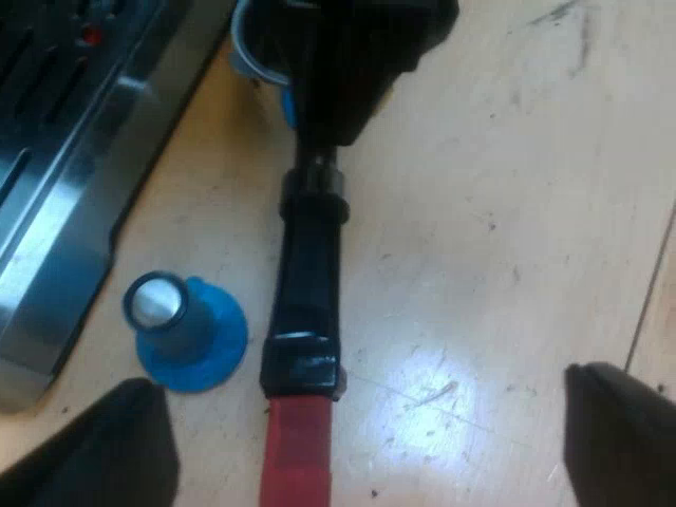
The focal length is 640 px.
Operator: Which is the closer of the two, the tamper near (185, 334) or pixel (462, 79)?
Robot: tamper near (185, 334)
Operator: What's the length of the vector from the tamper near (185, 334) to the machine near (63, 179)? [m] Round it.
Robot: 0.09
Operator: Tell me the distance from the viewpoint to pixel (227, 47). [m] Round it.
Robot: 0.35
Operator: What is the depth value of the machine near (63, 179)? [m] Round it.
Robot: 0.27
Operator: Which object lies further away from the lens, pixel (468, 466) or pixel (324, 152)?
Robot: pixel (468, 466)
Operator: depth from camera for pixel (562, 329)
[m] Round it.
Robot: 0.30
Operator: Compare the depth of pixel (655, 338) and pixel (154, 468); which is closer to the camera?
Robot: pixel (154, 468)
